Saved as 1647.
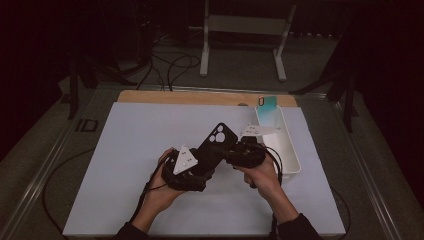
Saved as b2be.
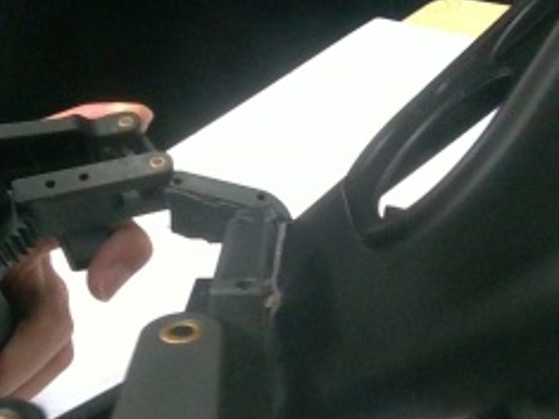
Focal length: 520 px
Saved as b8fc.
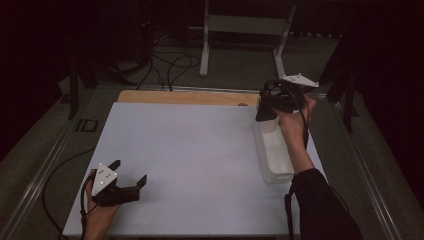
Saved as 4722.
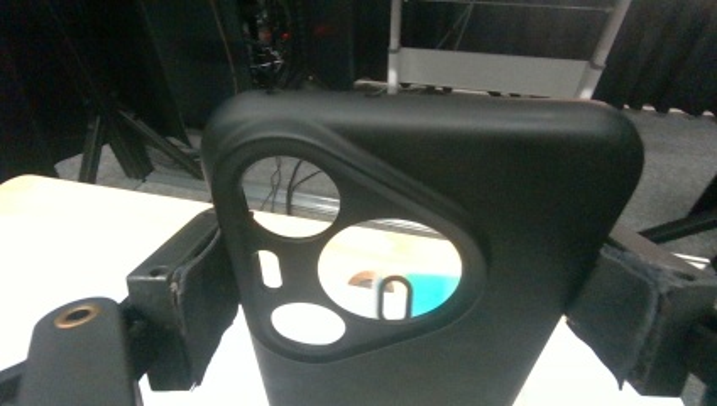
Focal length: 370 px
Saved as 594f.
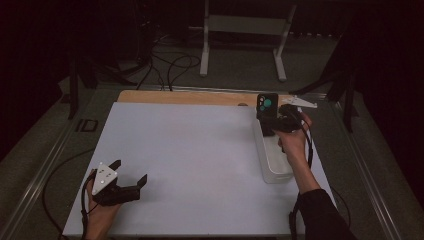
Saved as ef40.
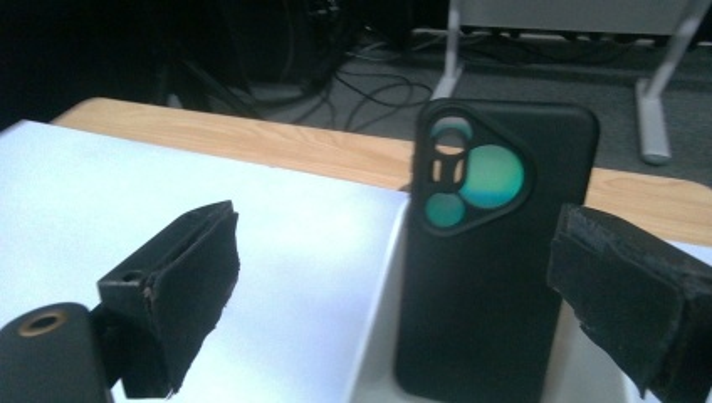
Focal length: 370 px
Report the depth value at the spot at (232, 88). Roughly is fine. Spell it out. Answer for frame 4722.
one hundred thirty-nine centimetres
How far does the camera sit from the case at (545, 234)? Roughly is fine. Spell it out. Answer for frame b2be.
six centimetres
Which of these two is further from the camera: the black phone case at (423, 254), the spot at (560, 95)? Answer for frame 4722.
the spot at (560, 95)
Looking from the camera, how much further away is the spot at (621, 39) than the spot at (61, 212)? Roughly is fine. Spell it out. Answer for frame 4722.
one hundred eighteen centimetres
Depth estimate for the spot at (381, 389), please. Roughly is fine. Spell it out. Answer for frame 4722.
nine centimetres
